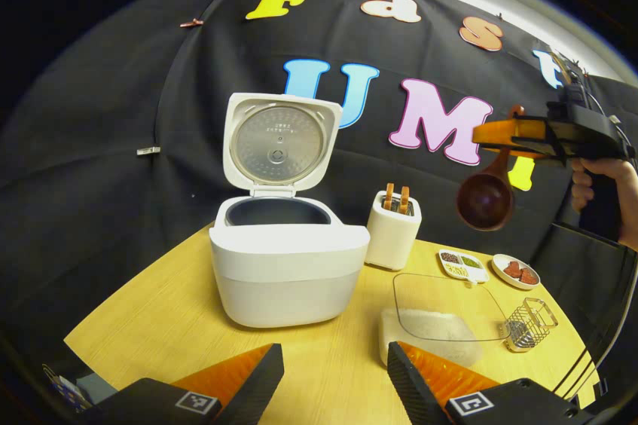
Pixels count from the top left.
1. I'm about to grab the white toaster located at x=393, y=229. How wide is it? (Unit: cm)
12 cm.
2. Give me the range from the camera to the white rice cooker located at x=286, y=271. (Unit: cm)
29 cm.
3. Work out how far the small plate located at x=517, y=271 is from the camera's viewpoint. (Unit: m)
0.64 m.
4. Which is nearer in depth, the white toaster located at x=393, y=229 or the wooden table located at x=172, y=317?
The wooden table.
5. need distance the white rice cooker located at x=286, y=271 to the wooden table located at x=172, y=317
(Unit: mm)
246 mm.
